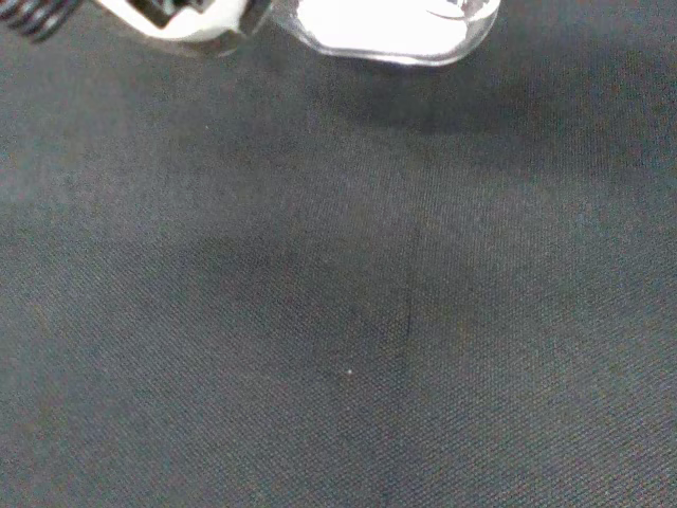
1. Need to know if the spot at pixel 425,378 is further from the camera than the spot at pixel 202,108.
No
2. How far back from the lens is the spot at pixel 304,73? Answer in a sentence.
I'd say 18.4 cm.
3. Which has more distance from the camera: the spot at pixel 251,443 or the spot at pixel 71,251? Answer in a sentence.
The spot at pixel 71,251 is more distant.
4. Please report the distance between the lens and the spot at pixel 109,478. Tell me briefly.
Close to 13.0 cm.
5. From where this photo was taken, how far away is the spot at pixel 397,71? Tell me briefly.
About 18.1 cm.
